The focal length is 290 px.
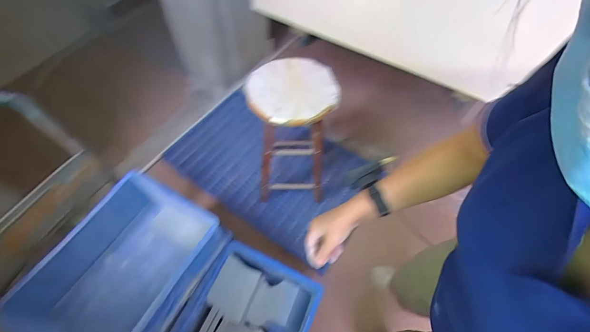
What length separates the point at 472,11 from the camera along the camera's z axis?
1088mm

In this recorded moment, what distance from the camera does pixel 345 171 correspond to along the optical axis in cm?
148.7

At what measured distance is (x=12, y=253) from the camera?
0.81m

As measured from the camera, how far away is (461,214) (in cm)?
30.7

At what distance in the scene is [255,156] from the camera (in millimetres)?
1528

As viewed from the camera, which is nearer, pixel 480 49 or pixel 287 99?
pixel 287 99

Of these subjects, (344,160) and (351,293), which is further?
(344,160)

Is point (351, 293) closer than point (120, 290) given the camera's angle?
No

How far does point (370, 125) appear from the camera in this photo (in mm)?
1593

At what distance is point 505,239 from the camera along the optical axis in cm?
23.9

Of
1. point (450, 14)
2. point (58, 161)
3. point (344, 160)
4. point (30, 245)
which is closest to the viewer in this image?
point (30, 245)

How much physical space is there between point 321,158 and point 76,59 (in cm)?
120.8

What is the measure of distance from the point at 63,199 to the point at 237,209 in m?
0.63

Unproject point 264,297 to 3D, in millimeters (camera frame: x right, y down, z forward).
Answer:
(-99, 431, 955)

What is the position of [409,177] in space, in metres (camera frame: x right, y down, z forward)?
(0.181, 0.018, 0.462)

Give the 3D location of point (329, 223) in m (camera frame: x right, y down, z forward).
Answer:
(0.060, 0.100, 0.506)

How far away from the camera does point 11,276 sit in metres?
0.82

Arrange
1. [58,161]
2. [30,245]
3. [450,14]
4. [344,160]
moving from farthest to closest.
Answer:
[344,160]
[58,161]
[450,14]
[30,245]

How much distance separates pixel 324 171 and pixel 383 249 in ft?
1.51

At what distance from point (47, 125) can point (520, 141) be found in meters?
1.02

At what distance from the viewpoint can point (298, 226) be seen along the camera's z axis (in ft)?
4.53

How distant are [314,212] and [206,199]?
52.0cm

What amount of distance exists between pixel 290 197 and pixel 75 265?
2.713 feet
